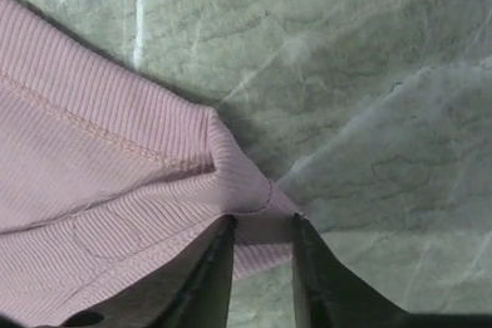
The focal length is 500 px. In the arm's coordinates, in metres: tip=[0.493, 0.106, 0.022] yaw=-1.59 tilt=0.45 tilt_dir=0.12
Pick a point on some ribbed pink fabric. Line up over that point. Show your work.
Ribbed pink fabric: at (38, 176)
Spot straight below the gripper: (262, 224)
Gap right in the picture: about -0.068 m
Gap up in the picture: about 0.015 m
Picture right, in the arm's axes = (cos(yaw), sin(yaw)) = (cos(-1.59), sin(-1.59)) = (-0.019, -1.000)
Picture up, in the arm's axes = (-sin(yaw), cos(yaw)) = (1.000, -0.019)
Move = gap right * picture right + gap up * picture up = -0.068 * (-0.019, -1.000) + 0.015 * (1.000, -0.019) = (0.016, 0.068) m
New position = tip + move = (0.493, 0.106) + (0.016, 0.068) = (0.509, 0.174) m
Length of the move = sqrt(0.016^2 + 0.068^2) = 0.070 m
Lined up before the move (within 0.02 m)? 0.070 >= 0.02, so no
